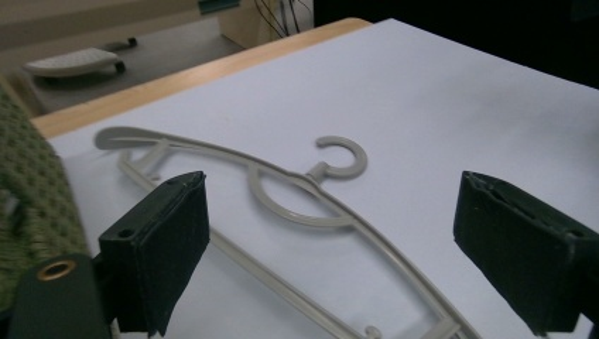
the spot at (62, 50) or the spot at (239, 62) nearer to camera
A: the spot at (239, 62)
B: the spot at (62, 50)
A
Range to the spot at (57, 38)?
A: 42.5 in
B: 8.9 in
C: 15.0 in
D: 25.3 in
A
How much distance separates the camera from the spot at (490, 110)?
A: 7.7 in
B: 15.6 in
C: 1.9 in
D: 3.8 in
B
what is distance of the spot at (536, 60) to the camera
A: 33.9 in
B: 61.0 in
A
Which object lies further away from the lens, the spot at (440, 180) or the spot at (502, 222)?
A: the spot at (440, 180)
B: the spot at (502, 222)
A
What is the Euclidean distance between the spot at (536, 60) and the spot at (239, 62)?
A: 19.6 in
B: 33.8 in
B
